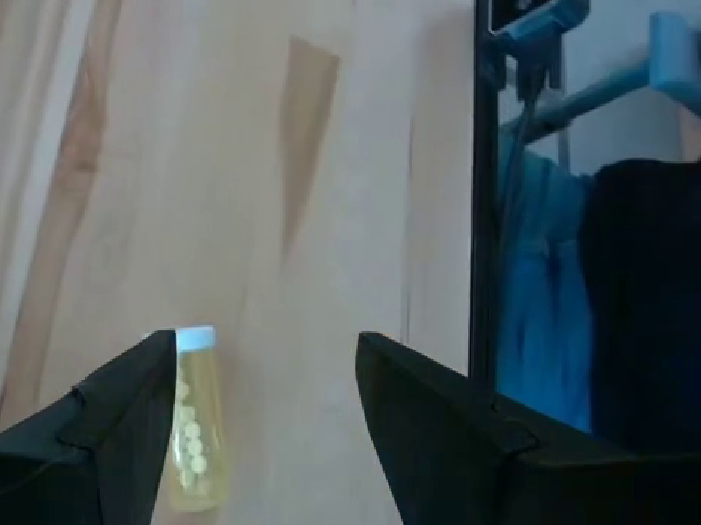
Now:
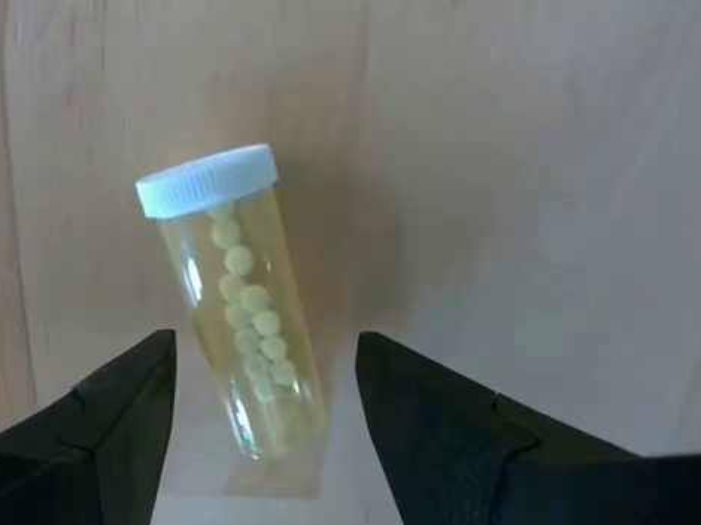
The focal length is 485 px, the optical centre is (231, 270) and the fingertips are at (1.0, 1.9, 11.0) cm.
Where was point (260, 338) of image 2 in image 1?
[188, 440]
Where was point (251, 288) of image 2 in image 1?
[185, 408]
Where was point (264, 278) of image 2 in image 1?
[195, 402]
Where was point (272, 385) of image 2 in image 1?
[191, 471]
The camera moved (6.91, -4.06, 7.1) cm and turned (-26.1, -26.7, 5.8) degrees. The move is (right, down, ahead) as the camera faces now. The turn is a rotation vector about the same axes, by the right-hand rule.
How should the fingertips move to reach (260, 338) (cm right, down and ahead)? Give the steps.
Match in image 1: (188, 440)
Lens distortion: small
With the camera's turn undone = (188, 440) rotated by (26.1, 26.7, -5.8) degrees = (430, 204)
Disparity in x = 430 - 260 = 170 px
Pixels from centre = 430 - 231 = 199 px
Depth = (focal length * move right - pixels from centre * move ahead) / disparity = (485 * 6.91 - 199 * 7.1) / 170 = (3351.35 - 1412.9) / 170 = 1938.45 / 170 = 11.4 cm
Right of the camera = (x - centre x) * depth / focal length = (260 - 231) * 11.4 / 485 = 0.7 cm
Down from the camera = (y - centre y) * depth / focal length = (338 - 270) * 11.4 / 485 = 1.6 cm
Offset = (right, down, depth) - fingertips = (0.7, 1.6, 11.4) - (1.0, 1.9, 11.0) = (-0.3, -0.3, 0.4) cm
Would the fingertips close on that exact spot? maybe
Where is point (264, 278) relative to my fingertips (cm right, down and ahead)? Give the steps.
Match in image 1: (195, 402)
Lens distortion: small
With the camera's turn undone = (195, 402) rotated by (26.1, 26.7, -5.8) degrees = (437, 165)
Disparity in x = 437 - 264 = 173 px
Pixels from centre = 437 - 231 = 206 px
Depth = (focal length * move right - pixels from centre * move ahead) / disparity = (485 * 6.91 - 206 * 7.1) / 173 = (3351.35 - 1462.6) / 173 = 1888.75 / 173 = 10.9 cm
Right of the camera = (x - centre x) * depth / focal length = (264 - 231) * 10.9 / 485 = 0.7 cm
Down from the camera = (y - centre y) * depth / focal length = (278 - 270) * 10.9 / 485 = 0.2 cm
Offset = (right, down, depth) - fingertips = (0.7, 0.2, 10.9) - (1.0, 1.9, 11.0) = (-0.3, -1.7, -0.1) cm
Would the fingertips close on that exact spot? maybe
